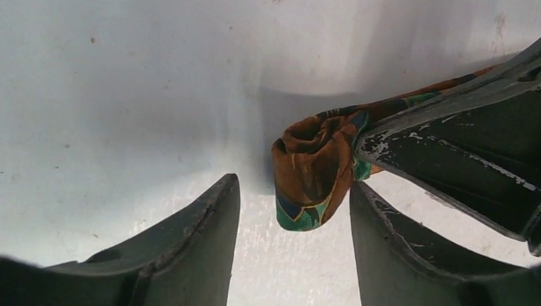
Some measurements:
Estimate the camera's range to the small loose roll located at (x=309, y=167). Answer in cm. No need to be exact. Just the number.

15

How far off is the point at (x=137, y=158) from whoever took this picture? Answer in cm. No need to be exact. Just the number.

15

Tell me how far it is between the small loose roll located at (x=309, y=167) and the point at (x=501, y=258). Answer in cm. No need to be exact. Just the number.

25

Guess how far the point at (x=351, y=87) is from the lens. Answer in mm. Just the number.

183

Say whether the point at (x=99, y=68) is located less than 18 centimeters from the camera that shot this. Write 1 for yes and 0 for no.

1

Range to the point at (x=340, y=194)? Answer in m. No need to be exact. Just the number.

0.16

